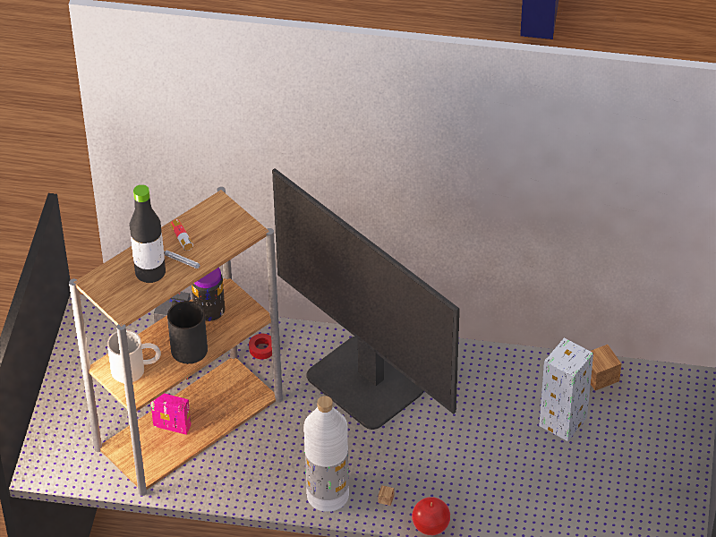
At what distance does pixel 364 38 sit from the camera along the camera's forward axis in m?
5.082

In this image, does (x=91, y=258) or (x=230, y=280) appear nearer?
(x=230, y=280)

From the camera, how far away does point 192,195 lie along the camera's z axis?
553.9 centimetres

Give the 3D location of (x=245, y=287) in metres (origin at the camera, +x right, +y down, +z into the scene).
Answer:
(-0.269, 0.046, 5.756)

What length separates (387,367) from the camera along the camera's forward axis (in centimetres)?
521.3

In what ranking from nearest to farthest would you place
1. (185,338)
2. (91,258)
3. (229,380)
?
(185,338) < (229,380) < (91,258)

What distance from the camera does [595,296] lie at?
5.581 m

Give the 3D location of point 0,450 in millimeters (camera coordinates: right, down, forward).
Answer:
(-732, 373, 4912)

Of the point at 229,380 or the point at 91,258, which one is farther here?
the point at 91,258

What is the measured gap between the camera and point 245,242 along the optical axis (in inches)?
186.91

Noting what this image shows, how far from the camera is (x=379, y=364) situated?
5.135 metres

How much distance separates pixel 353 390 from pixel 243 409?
0.241m

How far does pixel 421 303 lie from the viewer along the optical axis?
15.760ft

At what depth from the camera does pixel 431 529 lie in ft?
16.033

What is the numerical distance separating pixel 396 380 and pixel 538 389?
0.306 meters

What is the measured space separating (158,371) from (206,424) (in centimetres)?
28.4

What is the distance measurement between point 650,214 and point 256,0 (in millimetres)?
2144
